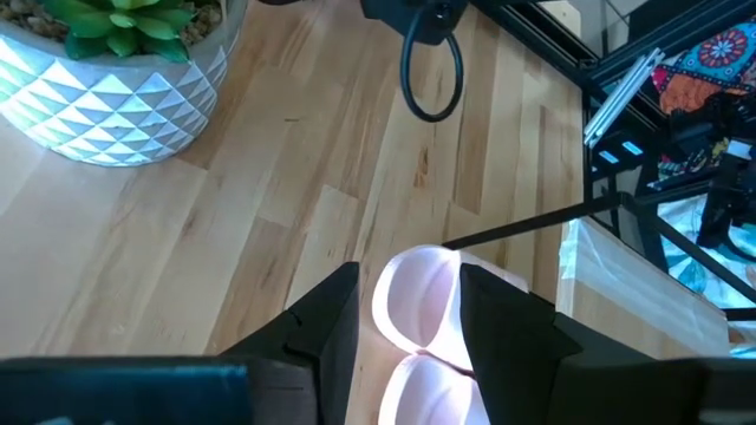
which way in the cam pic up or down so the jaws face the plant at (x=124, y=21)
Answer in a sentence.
Head up to aim at the plant at (x=124, y=21).
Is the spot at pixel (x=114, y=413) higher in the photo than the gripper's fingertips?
No.
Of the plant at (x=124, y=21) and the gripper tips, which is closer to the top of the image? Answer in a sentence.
The plant at (x=124, y=21) is nearer the top of the image than the gripper tips.
